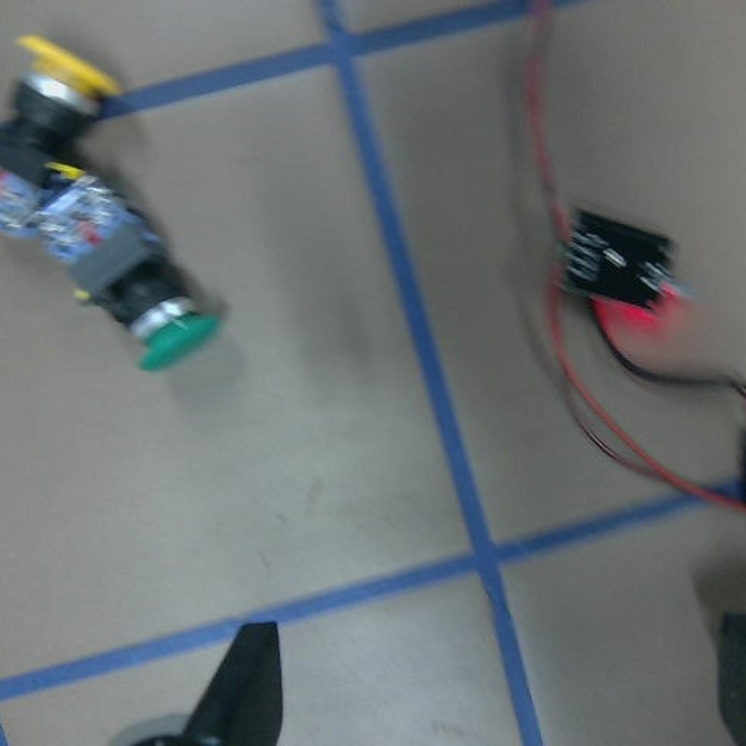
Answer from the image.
the green button near x=187, y=333 approach depth from the fingertips	0.146 m
lateral correction for the green button near x=187, y=333	left
